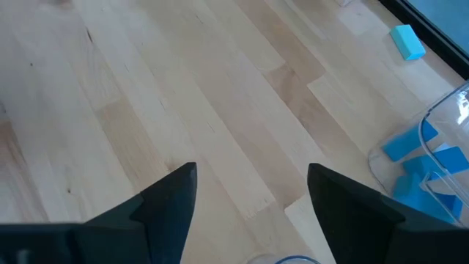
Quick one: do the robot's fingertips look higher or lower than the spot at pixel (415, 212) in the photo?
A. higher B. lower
A
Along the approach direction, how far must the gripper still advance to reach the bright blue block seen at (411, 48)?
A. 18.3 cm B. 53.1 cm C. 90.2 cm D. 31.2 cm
D
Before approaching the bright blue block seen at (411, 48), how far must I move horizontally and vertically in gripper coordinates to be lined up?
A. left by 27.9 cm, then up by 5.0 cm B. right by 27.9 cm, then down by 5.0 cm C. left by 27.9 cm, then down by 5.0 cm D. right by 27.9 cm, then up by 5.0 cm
D
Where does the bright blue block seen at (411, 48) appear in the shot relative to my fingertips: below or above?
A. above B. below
A
